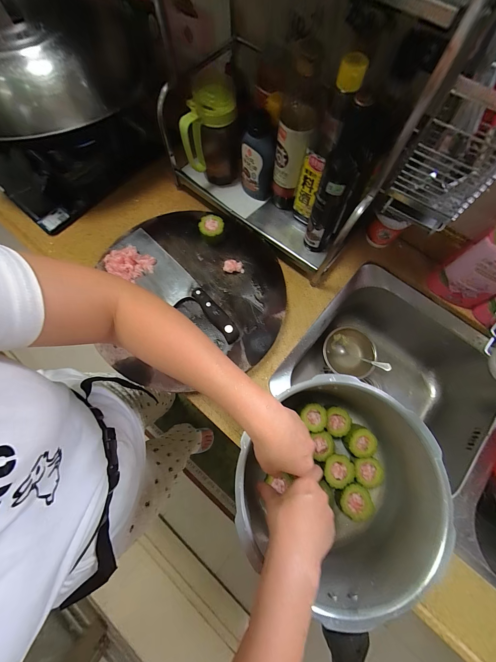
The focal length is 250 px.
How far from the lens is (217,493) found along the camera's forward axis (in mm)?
1053

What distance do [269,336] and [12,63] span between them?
0.607m

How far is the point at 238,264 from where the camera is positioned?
469 mm

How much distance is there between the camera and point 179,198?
23.02 inches

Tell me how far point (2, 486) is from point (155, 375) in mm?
257

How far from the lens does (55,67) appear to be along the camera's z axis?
428mm

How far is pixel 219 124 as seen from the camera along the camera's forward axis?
43.1 cm

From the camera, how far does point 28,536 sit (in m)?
0.173

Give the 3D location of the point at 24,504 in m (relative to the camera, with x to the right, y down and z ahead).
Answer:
(-0.156, 0.121, 0.175)

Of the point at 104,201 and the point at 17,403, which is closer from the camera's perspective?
the point at 17,403

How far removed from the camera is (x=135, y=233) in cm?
49.5

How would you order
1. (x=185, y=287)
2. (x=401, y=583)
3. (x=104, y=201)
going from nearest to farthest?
(x=401, y=583) < (x=185, y=287) < (x=104, y=201)

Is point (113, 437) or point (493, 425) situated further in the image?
point (493, 425)

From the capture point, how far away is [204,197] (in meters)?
0.560

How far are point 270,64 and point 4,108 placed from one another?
1.639 feet

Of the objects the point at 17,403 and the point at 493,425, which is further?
the point at 493,425

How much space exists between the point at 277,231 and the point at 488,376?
508mm

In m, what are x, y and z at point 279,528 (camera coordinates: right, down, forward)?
(0.032, 0.202, 0.255)

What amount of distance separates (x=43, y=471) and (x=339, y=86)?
1.687ft

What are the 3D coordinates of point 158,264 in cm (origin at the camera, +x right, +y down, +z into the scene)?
(-17.0, -12.7, 47.4)

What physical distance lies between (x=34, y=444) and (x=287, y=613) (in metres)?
0.242

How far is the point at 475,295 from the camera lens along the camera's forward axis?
452 millimetres

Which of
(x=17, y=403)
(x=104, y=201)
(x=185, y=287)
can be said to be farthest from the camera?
(x=104, y=201)
